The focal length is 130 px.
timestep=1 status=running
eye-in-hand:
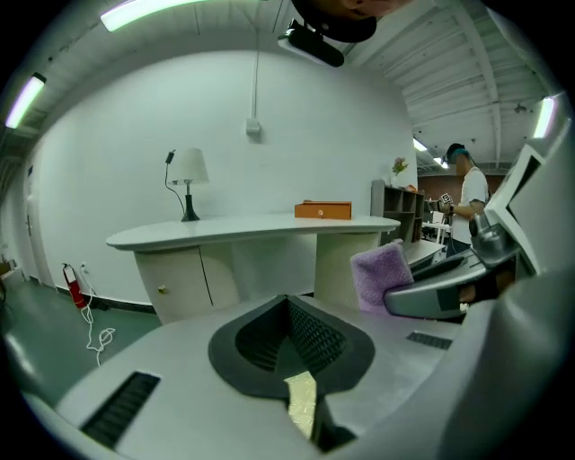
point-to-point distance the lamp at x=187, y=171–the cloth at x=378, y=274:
74.6 cm
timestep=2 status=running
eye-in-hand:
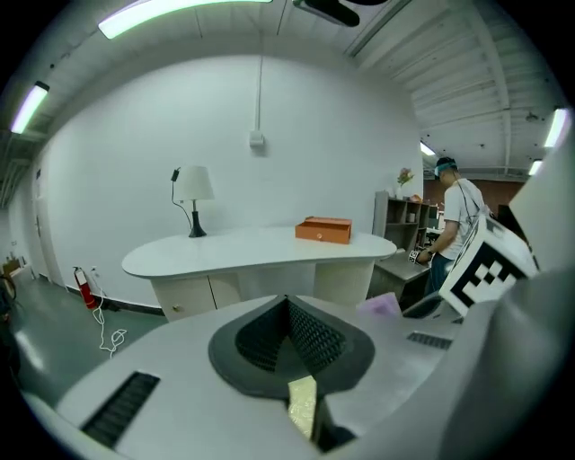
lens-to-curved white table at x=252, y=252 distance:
47.5 cm
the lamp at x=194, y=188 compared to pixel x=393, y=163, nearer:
the lamp at x=194, y=188
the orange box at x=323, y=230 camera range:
57.2 cm
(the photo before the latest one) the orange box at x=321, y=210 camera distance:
54.3 cm
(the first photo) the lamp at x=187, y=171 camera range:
51.7 cm
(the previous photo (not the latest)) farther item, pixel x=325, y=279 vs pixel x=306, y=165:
pixel x=306, y=165
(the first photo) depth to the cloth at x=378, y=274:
12.2 cm
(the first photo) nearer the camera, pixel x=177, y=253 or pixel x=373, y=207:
pixel x=177, y=253
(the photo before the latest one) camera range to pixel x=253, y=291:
94.8 cm
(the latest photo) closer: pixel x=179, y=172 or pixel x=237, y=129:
pixel x=179, y=172
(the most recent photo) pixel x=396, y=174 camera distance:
105.8 cm
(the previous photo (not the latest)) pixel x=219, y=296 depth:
43.9 cm
